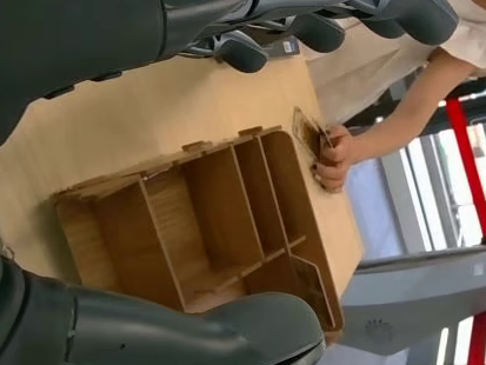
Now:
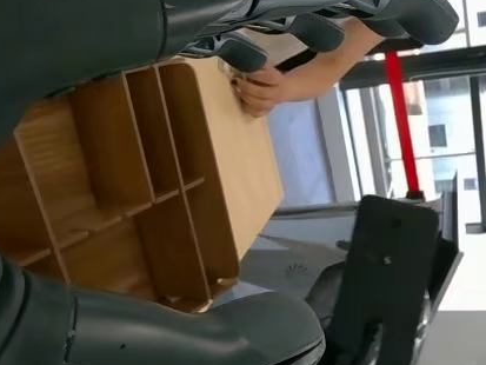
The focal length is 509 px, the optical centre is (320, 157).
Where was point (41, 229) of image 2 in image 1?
[173, 290]
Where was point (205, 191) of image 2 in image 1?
[306, 248]
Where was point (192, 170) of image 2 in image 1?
[294, 229]
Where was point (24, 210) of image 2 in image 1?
[157, 275]
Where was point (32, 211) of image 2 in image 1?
[165, 276]
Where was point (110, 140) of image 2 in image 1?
[222, 207]
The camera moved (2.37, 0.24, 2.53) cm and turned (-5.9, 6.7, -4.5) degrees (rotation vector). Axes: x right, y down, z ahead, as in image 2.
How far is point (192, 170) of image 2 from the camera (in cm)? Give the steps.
Same point in image 1: (294, 229)
Lens distortion: small
Corrected for the turn = (294, 229) rotated by (5.9, -6.7, 4.5) degrees = (231, 172)
Disparity in x = 231 - 192 = 39 px
Pixels from centre = 231 - 320 = -89 px
Depth = (focal length * move right - pixels from centre * move ahead) / disparity = (509 * 2.37 - (-89) * 2.53) / 39 = (1206.33 - (-225.17)) / 39 = 1431.5 / 39 = 36.7 cm
